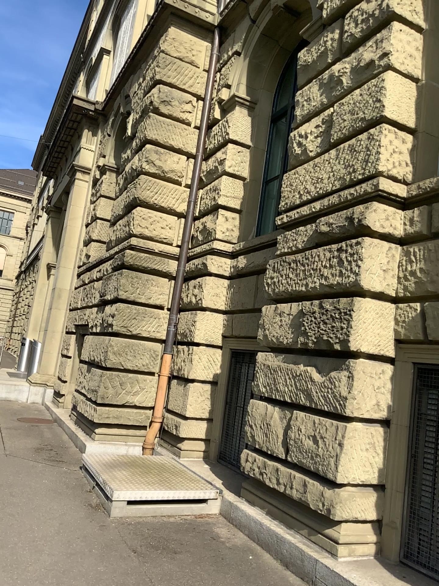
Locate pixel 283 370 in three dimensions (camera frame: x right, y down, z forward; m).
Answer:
(0.62, 0.81, 4.68)

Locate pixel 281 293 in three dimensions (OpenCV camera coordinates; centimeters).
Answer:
(64, 6, 498)

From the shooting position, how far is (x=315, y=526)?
398 cm

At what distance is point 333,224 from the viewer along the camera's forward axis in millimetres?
4535

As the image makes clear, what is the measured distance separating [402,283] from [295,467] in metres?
1.84

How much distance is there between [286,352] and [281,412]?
1.85 feet

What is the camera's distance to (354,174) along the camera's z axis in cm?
446

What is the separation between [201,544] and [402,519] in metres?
1.70

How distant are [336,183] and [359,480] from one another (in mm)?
2655

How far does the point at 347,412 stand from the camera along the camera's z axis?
3.94 meters

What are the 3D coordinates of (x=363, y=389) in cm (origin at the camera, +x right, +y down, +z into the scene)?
(117, 82, 392)

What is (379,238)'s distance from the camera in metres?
4.08

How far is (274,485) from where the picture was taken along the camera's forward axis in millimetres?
4488

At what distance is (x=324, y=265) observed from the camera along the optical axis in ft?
14.5

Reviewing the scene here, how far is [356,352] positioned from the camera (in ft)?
13.0

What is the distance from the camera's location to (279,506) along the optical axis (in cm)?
443
